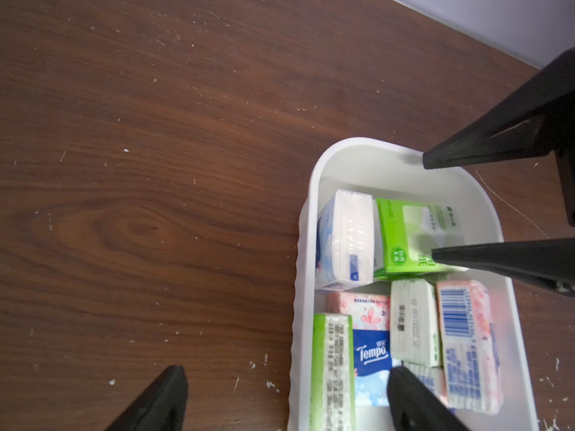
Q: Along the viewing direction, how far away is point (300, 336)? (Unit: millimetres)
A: approx. 129 millimeters
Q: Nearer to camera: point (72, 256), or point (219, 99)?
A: point (72, 256)
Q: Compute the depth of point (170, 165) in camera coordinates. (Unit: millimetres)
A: approx. 205 millimeters
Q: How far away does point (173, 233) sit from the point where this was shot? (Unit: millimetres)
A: approx. 188 millimeters
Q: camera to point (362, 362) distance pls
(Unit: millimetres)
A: approx. 161 millimeters
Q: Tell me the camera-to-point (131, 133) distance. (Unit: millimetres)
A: approx. 205 millimeters
